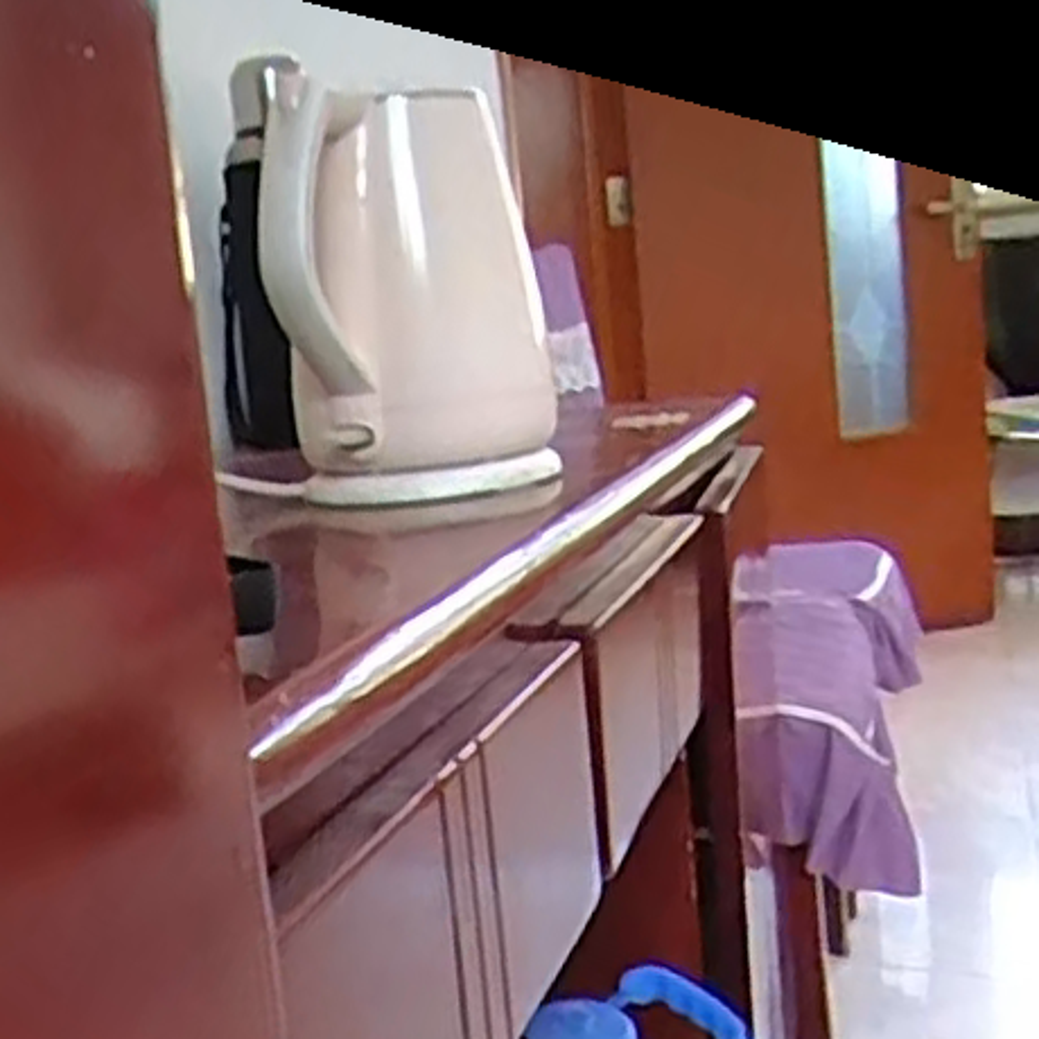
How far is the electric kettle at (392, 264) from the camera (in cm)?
75.2
